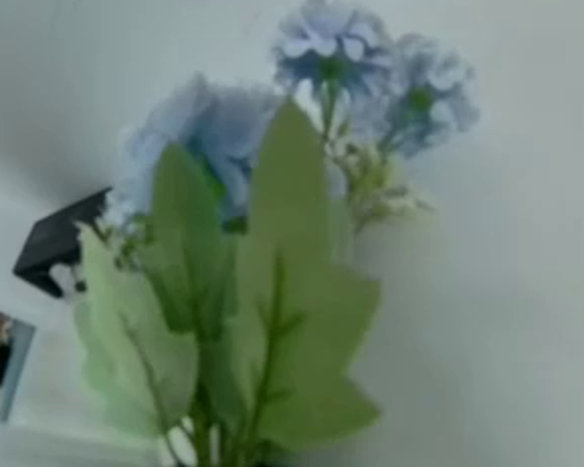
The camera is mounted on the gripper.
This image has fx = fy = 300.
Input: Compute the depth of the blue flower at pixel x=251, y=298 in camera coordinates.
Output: Estimated at 3.4 inches.
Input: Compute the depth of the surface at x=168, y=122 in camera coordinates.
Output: Estimated at 4.5 inches.
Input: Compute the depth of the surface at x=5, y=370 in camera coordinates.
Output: Estimated at 30.0 inches.
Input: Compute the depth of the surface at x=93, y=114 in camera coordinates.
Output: Estimated at 12.1 inches.
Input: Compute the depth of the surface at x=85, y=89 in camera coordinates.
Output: Estimated at 11.1 inches.
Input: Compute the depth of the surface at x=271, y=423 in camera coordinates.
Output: Estimated at 3.3 inches.
